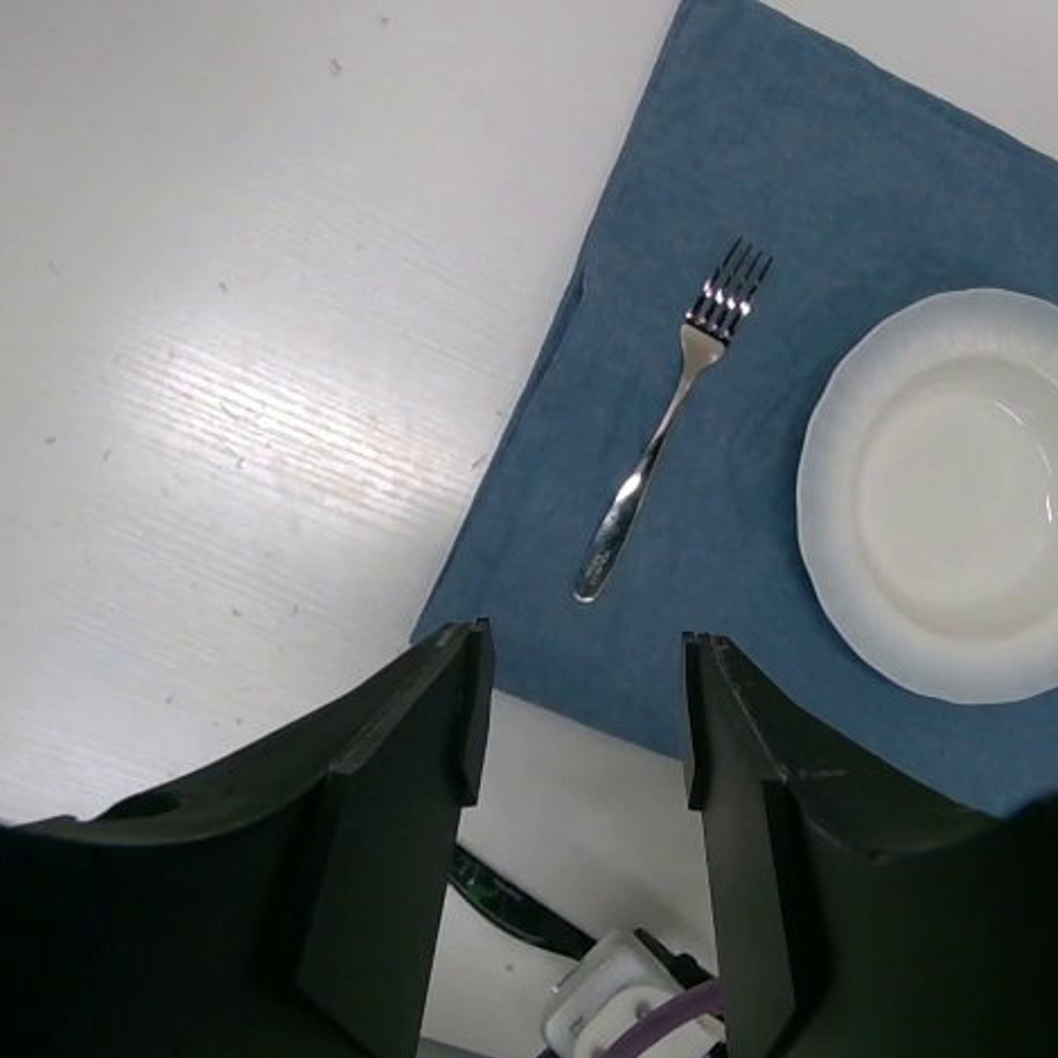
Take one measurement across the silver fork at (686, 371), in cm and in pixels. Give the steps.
Real span ≈ 19.1 cm
Edge pixels: (575, 580), (753, 246)
Span in the image = √((753 − 575)² + (580 − 246)²) = 378 px
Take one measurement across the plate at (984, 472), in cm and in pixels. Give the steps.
Real span ≈ 20.6 cm
Edge pixels: (981, 289), (981, 702)
Span in the image = 702 − 289 = 413 px
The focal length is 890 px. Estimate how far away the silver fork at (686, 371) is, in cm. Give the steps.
Distance = focal length × real span / span in the image = 890 × 19.1 / 378 = 45.0 cm
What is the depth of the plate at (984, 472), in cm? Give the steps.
Distance = focal length × real span / span in the image = 890 × 20.6 / 413 = 44.4 cm
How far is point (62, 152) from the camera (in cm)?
38.6
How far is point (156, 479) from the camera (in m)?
0.40
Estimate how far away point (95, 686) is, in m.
0.40
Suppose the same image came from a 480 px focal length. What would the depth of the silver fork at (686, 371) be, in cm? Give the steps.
Distance = focal length × real span / span in the image = 480 × 19.1 / 378 = 24.3 cm
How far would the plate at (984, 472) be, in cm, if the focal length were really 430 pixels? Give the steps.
Distance = focal length × real span / span in the image = 430 × 20.6 / 413 = 21.4 cm
